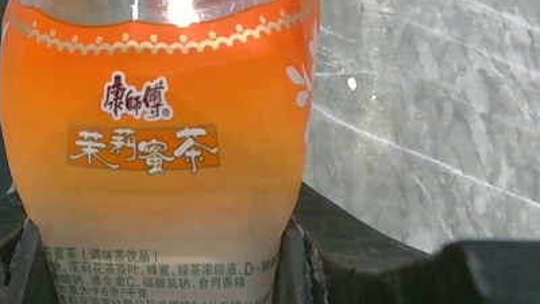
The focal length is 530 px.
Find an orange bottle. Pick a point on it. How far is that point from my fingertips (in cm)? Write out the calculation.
Where the fingertips would meet: pixel (174, 152), depth ~ 14.9 cm
Orange bottle: pixel (158, 47), depth ~ 7.8 cm
Ahead = object depth - fingertip depth = 7.8 - 14.9 = -7.1 cm
Right of the fingertips ~ 0.0 cm
Down from the fingertips ~ -2.4 cm
Distance = sqrt(ahead**2 + right**2 + down**2) = sqrt((-7.1)**2 + 0.0**2 + (-2.4)**2) = 7.5 cm
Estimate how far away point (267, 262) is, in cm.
8.6
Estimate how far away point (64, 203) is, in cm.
8.3
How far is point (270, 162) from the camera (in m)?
0.079
